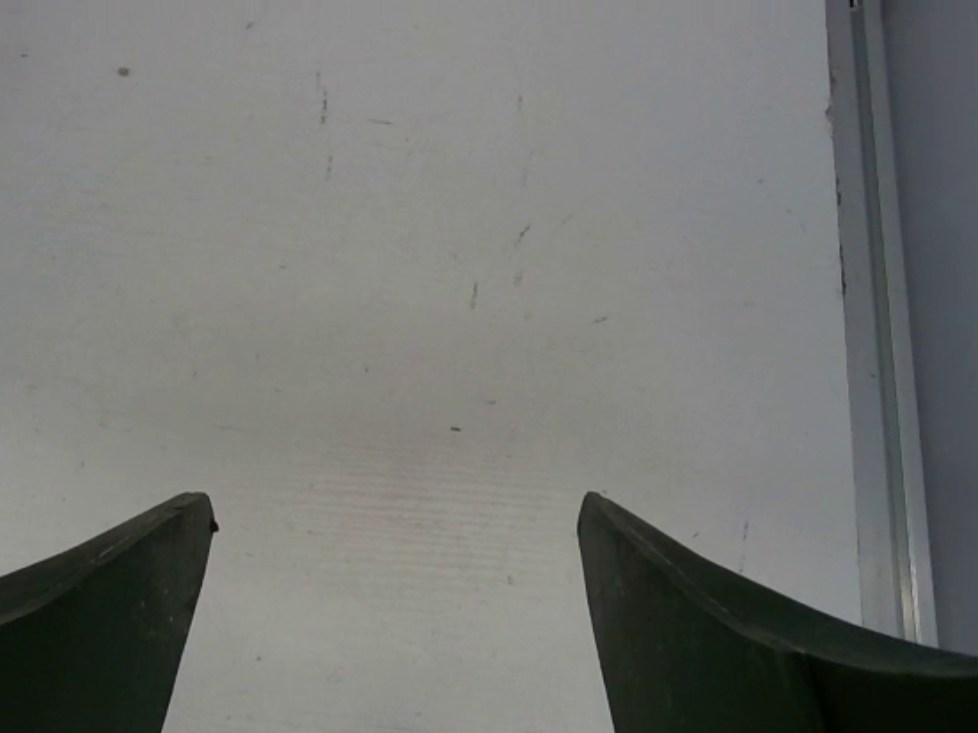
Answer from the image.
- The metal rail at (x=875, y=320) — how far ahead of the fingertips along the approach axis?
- Around 7.5 in to go.
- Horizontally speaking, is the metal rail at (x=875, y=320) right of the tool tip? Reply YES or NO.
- YES.
